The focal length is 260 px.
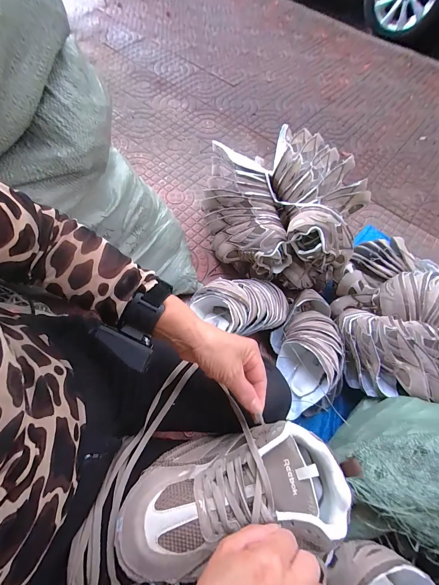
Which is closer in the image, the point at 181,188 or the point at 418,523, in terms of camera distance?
the point at 418,523

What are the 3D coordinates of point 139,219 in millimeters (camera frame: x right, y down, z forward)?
(-213, -196, 687)

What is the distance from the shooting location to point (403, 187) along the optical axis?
4.187 feet

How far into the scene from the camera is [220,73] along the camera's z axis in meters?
1.651

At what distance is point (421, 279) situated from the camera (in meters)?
0.747

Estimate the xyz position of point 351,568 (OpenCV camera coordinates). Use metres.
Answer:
(0.205, 0.429, 0.399)

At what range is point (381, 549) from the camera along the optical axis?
1.355 ft

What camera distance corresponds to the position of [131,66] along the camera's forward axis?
1.593 m

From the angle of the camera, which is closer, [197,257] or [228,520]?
[228,520]

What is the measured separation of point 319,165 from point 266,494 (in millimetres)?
799

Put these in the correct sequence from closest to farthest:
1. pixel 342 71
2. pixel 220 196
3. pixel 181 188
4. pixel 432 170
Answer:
pixel 220 196
pixel 181 188
pixel 432 170
pixel 342 71

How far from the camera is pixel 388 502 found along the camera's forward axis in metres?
0.404

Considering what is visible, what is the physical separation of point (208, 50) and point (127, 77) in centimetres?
68.7

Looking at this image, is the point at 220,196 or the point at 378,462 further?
the point at 220,196

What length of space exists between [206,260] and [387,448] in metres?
0.772

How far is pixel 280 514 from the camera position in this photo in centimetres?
26.6

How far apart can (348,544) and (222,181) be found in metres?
0.918

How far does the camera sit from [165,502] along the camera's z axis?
0.275 metres

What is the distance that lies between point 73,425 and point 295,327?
0.668 metres

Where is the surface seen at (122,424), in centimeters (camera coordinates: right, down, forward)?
(-12.9, 17.6, 34.1)

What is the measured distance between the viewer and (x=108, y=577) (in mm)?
278

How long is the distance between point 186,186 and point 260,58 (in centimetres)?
131.6

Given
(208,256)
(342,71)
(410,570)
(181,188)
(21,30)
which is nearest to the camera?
(21,30)
